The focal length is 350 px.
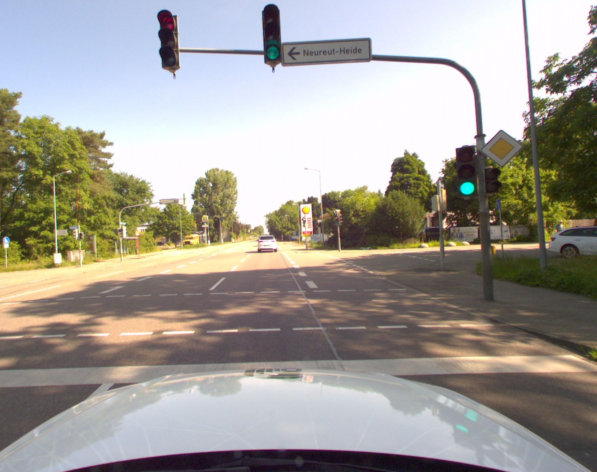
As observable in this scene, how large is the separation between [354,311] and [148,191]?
197 feet

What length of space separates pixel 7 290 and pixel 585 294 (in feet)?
60.7

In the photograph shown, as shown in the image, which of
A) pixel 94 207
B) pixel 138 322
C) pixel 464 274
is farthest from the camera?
pixel 94 207

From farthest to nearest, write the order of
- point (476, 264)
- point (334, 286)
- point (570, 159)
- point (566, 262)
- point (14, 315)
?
point (570, 159), point (476, 264), point (566, 262), point (334, 286), point (14, 315)

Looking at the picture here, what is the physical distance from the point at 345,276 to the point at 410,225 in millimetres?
20372

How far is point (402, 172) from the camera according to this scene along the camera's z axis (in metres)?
39.6

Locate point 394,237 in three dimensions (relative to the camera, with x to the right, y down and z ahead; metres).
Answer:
(8.61, 0.14, 33.54)

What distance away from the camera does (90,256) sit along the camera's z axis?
36.7 metres

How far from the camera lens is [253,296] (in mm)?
9237

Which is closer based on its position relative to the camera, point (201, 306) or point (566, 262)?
point (201, 306)

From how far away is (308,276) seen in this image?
44.0ft

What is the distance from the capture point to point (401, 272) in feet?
46.6

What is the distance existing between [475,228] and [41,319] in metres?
34.1

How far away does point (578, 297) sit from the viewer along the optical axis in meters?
8.67

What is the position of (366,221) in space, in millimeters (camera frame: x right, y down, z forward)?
(6465, -1390, 35515)

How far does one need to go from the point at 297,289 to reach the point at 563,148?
16.5 meters

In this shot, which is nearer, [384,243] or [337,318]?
[337,318]

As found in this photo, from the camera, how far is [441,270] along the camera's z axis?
47.8 ft

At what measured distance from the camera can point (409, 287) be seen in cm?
1047

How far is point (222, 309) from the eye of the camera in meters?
7.57

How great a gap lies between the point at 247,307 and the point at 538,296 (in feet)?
22.1

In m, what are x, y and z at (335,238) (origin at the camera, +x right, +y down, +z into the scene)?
(3.68, 0.29, 37.78)

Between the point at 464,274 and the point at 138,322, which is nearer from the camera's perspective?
the point at 138,322
